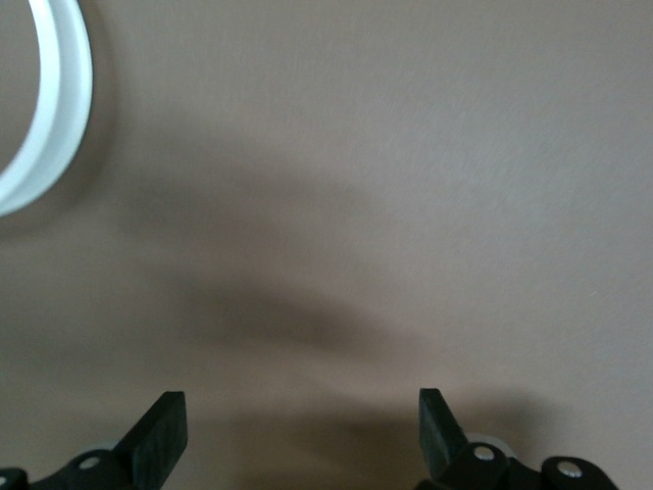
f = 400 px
[INFO] farthest of pixel column 319, row 382 and pixel column 50, row 92: pixel column 319, row 382
[INFO] range pixel column 319, row 382 to pixel column 50, row 92 (cm): 19
[INFO] distance from camera to pixel column 389, row 115 (cm): 19
[INFO] nearest pick (pixel column 102, row 464, pixel column 273, row 52): pixel column 102, row 464
[INFO] depth to pixel column 307, row 55 (cm): 18
[INFO] pixel column 280, row 177 distance from lens (cm): 19
